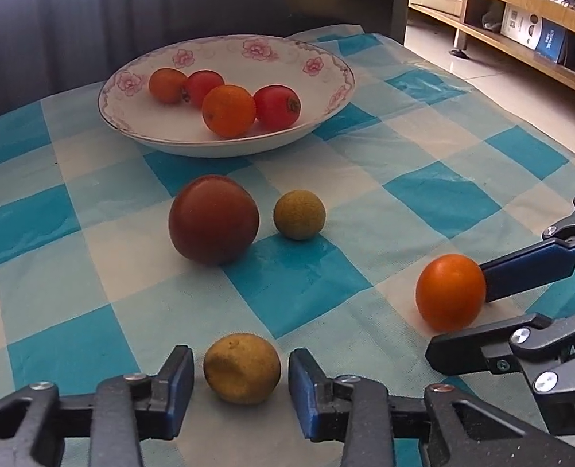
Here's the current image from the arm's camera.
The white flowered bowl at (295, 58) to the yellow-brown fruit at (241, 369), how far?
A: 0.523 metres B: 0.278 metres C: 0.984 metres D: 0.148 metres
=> B
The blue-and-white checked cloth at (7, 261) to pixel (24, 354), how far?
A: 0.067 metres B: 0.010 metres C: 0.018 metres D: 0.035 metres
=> A
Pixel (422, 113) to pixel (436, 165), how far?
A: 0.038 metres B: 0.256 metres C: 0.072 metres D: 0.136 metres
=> C
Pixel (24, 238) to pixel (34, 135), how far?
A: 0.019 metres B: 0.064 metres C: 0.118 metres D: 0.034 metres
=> C
